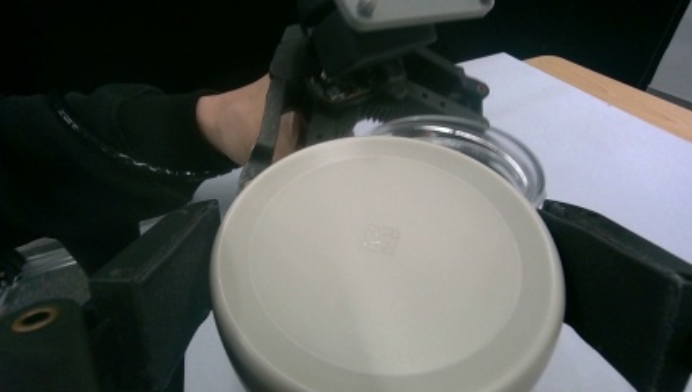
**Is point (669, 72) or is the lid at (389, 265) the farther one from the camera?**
That's point (669, 72).

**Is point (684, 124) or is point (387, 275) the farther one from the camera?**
That's point (684, 124).

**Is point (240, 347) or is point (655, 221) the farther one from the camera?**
That's point (655, 221).

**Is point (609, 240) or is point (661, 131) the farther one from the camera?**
That's point (661, 131).

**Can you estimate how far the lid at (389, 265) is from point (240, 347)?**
About 3.2 cm apart.

